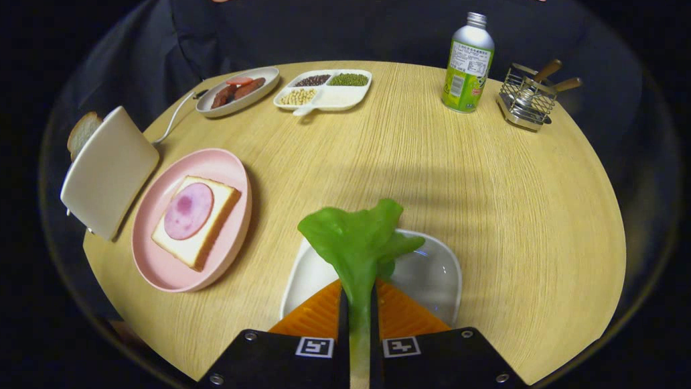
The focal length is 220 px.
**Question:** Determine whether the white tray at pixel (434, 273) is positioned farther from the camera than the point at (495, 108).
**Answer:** no

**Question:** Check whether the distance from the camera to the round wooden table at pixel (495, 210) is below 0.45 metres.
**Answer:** yes

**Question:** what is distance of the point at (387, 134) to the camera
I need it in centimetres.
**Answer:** 28.1 centimetres

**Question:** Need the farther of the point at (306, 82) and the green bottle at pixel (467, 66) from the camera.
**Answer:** the point at (306, 82)

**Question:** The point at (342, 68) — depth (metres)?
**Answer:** 0.440 metres

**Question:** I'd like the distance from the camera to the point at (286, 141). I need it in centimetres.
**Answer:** 30.2 centimetres

